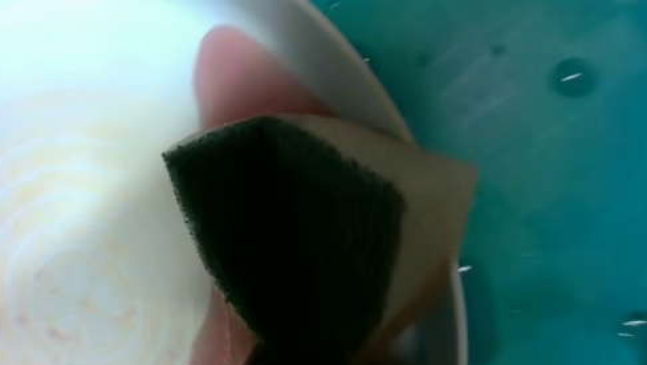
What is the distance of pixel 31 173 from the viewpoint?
10.5cm

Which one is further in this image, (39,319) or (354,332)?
(39,319)

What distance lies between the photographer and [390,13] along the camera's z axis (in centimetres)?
9.5

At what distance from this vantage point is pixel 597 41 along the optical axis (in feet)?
0.300

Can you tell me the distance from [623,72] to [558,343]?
59 mm

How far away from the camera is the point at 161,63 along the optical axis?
0.324 ft

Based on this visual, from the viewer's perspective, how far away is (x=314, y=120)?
9.0cm

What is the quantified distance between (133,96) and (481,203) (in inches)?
3.32

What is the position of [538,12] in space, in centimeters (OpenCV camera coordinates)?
(4.4, -3.5, 9.2)

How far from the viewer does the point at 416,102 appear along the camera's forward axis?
0.316 feet

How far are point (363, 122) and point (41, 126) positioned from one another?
8.0 centimetres

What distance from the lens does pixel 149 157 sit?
4.00 inches

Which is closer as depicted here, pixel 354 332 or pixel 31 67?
pixel 354 332

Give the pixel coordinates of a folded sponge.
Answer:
[298,235]

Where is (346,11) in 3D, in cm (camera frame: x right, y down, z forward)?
(0.5, -3.7, 9.6)

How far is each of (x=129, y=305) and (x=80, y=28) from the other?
2.74 inches

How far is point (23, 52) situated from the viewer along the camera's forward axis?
102mm
